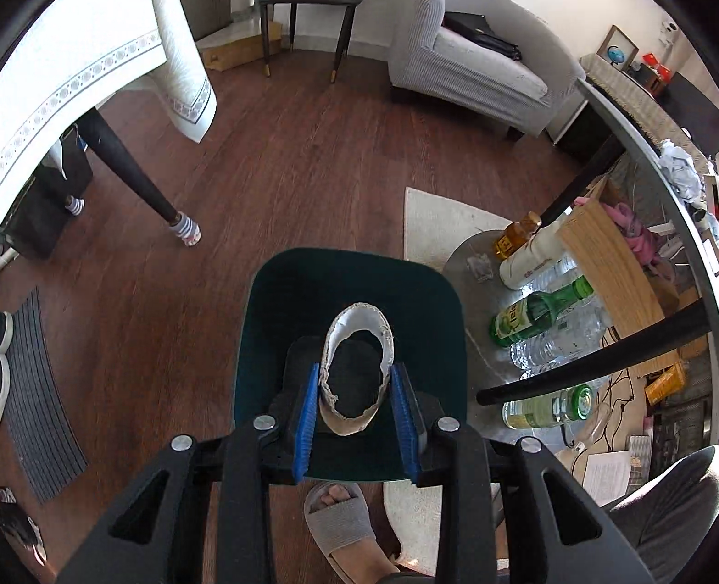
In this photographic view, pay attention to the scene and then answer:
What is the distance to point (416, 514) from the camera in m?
0.41

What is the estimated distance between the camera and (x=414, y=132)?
0.88m

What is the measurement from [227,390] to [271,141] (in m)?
0.70

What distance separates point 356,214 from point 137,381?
2.072ft

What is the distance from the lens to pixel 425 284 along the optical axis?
1.001 ft

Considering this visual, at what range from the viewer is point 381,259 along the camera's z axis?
296 mm

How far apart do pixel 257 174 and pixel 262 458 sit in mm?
750

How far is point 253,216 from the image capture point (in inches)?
24.39

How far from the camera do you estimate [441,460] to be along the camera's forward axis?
6.9 cm

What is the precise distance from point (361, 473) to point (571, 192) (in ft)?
1.75

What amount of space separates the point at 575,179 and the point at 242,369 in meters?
0.57

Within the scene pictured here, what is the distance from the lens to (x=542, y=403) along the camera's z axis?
31.6 cm

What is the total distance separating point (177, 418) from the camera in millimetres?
417

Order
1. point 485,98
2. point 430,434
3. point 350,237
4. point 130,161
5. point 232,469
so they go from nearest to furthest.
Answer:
1. point 232,469
2. point 430,434
3. point 130,161
4. point 350,237
5. point 485,98

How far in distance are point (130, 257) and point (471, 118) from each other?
1.38 metres

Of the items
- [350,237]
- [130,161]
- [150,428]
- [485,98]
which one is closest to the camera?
[130,161]

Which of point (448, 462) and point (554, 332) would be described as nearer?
point (448, 462)

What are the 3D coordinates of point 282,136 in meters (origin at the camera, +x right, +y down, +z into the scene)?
(-0.236, -0.485, 0.756)

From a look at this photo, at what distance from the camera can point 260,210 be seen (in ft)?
2.06

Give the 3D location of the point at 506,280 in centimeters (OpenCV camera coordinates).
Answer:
(28.4, -2.2, 49.4)

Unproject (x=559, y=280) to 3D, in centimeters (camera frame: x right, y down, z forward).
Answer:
(31.5, -2.0, 36.4)

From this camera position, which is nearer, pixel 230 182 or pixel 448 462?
pixel 448 462

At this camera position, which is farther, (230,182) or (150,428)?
(230,182)
